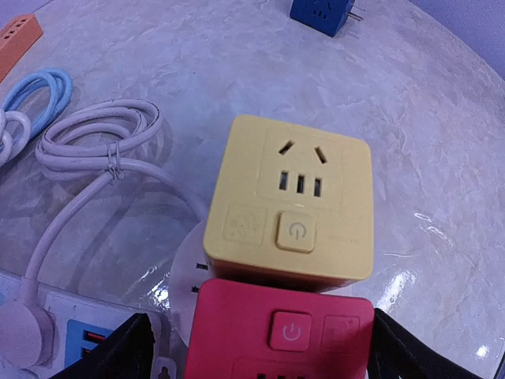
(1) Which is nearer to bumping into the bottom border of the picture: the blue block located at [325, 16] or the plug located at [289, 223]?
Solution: the plug
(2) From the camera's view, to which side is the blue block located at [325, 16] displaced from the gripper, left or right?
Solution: right
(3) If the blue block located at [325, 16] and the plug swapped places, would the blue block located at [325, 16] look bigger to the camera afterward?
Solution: yes
